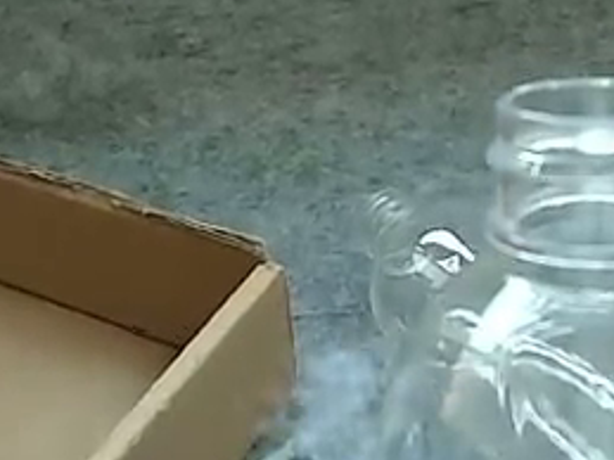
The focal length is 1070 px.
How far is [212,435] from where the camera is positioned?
0.233 m

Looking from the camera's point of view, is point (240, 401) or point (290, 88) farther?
point (290, 88)

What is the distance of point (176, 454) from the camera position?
0.225 metres

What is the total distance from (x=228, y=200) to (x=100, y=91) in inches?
3.43

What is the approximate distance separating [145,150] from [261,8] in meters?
0.110

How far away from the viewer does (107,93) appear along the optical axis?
1.328 ft

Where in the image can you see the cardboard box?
(167, 399)

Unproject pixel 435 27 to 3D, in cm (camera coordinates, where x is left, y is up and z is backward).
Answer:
(-5.2, 8.2, -43.3)

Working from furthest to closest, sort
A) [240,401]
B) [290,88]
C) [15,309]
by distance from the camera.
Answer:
[290,88] > [15,309] > [240,401]

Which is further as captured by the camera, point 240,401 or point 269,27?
point 269,27

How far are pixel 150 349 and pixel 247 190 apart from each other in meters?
0.078

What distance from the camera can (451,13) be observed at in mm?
442

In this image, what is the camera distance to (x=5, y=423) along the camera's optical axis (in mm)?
276

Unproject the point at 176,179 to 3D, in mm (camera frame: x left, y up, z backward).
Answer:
(42, 17, -359)

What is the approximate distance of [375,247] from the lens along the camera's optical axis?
12.53 inches

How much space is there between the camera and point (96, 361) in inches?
11.37

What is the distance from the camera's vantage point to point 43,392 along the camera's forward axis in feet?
0.928

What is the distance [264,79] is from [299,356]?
0.494 feet

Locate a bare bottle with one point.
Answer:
[600,444]
